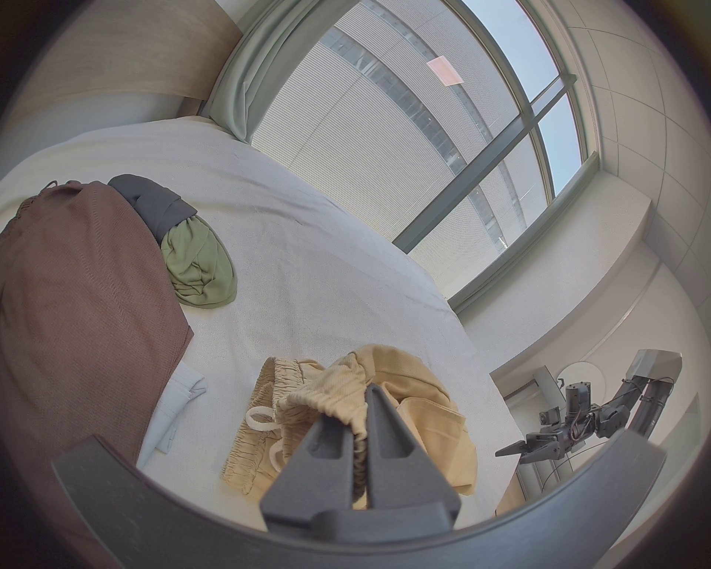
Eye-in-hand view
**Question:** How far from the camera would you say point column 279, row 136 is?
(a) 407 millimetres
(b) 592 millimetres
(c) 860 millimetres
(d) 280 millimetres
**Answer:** (c) 860 millimetres

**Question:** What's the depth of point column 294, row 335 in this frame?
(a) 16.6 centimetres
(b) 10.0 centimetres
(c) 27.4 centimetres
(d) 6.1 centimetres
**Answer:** (c) 27.4 centimetres

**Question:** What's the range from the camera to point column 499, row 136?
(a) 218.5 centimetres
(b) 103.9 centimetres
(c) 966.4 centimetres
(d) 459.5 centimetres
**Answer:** (b) 103.9 centimetres

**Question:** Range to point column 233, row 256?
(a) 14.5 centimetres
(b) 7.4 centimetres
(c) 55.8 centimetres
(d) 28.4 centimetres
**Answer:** (d) 28.4 centimetres

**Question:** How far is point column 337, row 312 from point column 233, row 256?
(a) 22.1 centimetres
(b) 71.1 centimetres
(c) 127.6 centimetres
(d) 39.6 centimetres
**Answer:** (a) 22.1 centimetres

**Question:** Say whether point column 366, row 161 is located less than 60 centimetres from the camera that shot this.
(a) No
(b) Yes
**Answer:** (a) No

